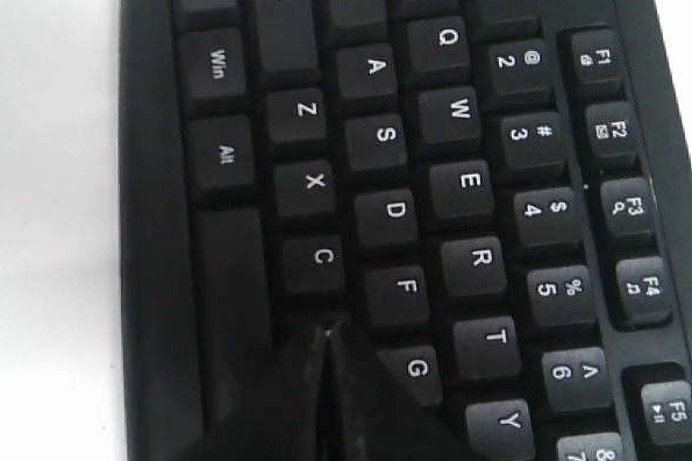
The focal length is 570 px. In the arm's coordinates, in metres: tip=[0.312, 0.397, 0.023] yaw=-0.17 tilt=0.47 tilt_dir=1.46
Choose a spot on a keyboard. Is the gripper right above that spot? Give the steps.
Keyboard: at (442, 164)
Spot straight below the gripper: (326, 386)
Gap right in the picture ≈ 0.027 m
Gap up in the picture ≈ 0.053 m
Picture right, in the arm's axes = (cos(yaw), sin(yaw)) = (cos(-0.17), sin(-0.17)) = (0.986, -0.169)
Picture up, in the arm's axes = (-sin(yaw), cos(yaw)) = (0.169, 0.986)
Move = gap right * picture right + gap up * picture up = 0.027 * (0.986, -0.169) + 0.053 * (0.169, 0.986) = (0.036, 0.048) m
New position = tip + move = (0.312, 0.397) + (0.036, 0.048) = (0.348, 0.445) m
Distance to move = sqrt(0.036^2 + 0.048^2) = 0.060 m
Lined up (within 0.02 m)? 0.060 >= 0.02, so no
